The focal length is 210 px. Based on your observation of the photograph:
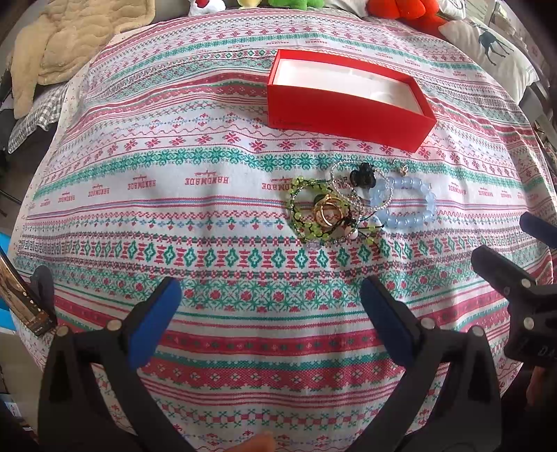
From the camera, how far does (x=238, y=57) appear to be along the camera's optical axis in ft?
0.856

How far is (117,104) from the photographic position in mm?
250

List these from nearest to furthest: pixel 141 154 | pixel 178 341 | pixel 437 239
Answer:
pixel 178 341, pixel 437 239, pixel 141 154

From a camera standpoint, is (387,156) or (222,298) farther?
(387,156)

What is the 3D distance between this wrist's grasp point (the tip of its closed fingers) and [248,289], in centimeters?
2.6

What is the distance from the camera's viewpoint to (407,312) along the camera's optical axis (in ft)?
0.227

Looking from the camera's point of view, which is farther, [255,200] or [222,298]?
[255,200]

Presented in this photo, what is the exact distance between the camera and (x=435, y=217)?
17.0 centimetres

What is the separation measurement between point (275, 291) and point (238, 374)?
69mm

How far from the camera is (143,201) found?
182 millimetres

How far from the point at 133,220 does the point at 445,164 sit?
35.5 cm

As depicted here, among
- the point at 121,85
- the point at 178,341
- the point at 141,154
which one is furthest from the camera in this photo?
the point at 121,85

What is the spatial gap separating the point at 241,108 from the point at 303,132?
80 mm

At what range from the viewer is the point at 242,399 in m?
0.115

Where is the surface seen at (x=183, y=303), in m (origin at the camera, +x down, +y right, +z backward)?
(0.062, -0.064, -0.141)

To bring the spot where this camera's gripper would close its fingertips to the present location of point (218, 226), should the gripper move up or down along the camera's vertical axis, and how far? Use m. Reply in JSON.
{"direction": "up", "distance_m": 0.029}

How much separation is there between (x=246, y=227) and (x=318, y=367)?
0.122 meters

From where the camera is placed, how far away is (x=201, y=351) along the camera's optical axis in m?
0.125

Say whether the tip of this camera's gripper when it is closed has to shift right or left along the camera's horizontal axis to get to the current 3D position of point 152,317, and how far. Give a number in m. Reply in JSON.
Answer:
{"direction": "left", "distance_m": 0.049}

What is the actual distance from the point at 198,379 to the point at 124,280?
4.08 inches

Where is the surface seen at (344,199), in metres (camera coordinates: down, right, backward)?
(-0.017, 0.061, -0.168)

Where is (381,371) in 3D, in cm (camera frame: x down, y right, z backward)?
(11.1, 8.2, -11.2)

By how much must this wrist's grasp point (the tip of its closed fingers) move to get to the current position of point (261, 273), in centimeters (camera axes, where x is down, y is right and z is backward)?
(0.5, -0.6, -2.3)

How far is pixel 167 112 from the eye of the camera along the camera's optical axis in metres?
0.216

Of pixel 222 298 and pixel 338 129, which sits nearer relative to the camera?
pixel 222 298

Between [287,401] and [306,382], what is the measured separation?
22 mm

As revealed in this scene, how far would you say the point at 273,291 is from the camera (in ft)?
0.474
